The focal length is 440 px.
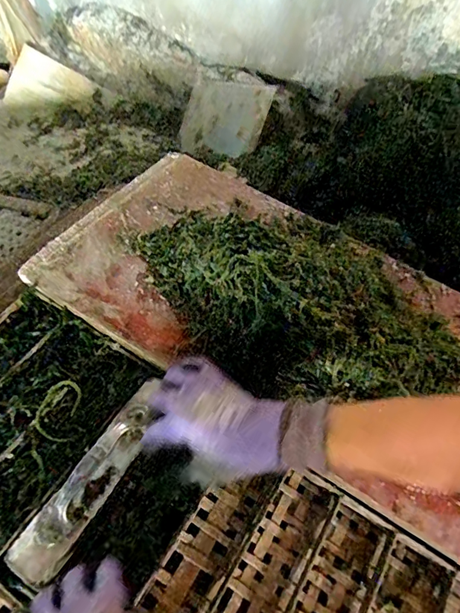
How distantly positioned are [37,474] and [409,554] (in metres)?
0.372

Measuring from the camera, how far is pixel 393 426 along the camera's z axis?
1.071 ft

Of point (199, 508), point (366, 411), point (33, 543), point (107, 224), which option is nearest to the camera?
point (366, 411)

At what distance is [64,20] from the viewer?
119.2cm

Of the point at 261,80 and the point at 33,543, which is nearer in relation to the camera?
the point at 33,543

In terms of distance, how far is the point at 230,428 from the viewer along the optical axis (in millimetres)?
368

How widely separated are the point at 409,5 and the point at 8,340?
936mm

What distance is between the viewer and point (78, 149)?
1.178 metres

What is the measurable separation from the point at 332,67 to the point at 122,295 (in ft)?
2.629

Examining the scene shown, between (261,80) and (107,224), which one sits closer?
(107,224)

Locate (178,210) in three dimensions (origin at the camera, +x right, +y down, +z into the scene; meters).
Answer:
(-0.072, -0.136, 0.622)

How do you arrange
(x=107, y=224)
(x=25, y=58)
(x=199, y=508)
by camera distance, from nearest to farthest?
(x=199, y=508) < (x=107, y=224) < (x=25, y=58)

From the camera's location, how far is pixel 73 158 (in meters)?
1.156

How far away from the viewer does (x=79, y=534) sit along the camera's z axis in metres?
0.389

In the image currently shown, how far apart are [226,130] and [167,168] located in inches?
18.44

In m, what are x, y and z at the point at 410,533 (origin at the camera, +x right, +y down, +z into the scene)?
(0.174, 0.219, 0.424)

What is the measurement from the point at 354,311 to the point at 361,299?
28 mm

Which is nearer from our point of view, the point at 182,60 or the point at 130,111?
the point at 182,60

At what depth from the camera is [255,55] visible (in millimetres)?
1084

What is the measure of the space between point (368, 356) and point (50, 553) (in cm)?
35.5

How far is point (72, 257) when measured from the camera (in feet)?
1.800

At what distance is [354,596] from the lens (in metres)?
0.414

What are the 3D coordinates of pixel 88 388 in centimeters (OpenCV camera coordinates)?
(-15.2, 8.9, 47.1)
